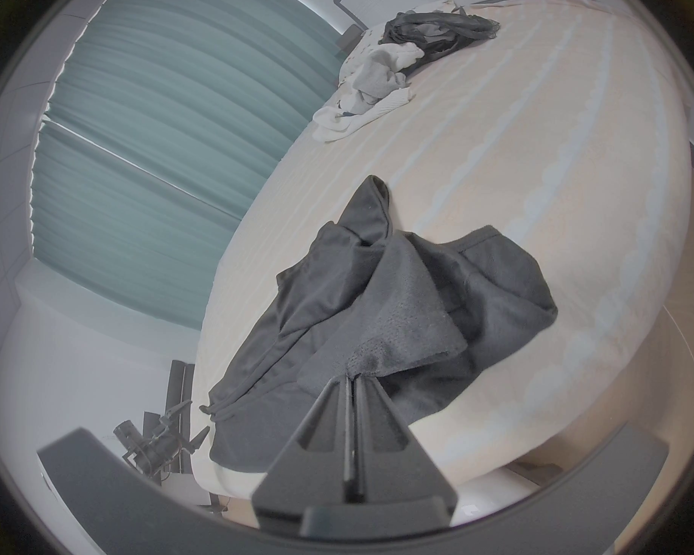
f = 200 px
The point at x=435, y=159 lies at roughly 7 inches from the camera.
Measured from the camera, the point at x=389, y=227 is 7 inches away.
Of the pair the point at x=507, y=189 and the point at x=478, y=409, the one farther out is the point at x=507, y=189.
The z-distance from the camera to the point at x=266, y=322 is 12 inches.
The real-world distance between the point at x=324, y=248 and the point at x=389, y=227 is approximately 4 inches.
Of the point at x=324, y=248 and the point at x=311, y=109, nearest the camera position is the point at x=324, y=248.
